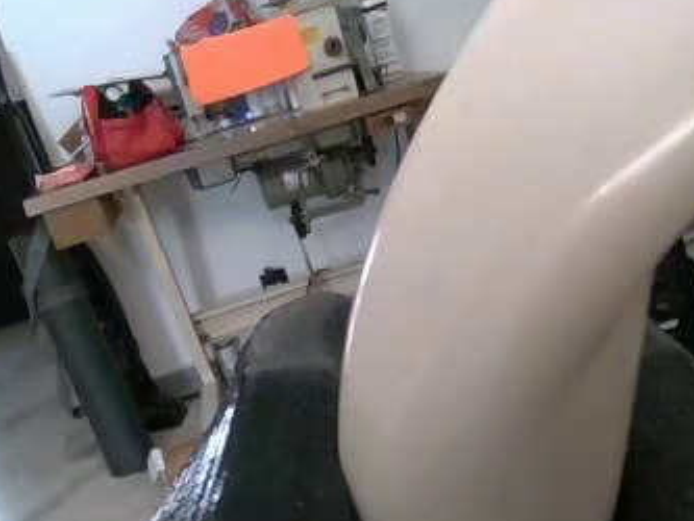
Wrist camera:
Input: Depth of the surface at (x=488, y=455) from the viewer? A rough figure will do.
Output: That's 6 cm.
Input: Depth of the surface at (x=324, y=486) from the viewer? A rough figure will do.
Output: That's 6 cm.
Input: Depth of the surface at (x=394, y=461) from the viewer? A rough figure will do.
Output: That's 6 cm.
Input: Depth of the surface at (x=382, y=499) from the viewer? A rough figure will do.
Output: That's 6 cm.
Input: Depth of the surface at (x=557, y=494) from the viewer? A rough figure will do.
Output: That's 6 cm.
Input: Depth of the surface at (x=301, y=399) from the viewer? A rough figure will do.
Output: That's 6 cm.
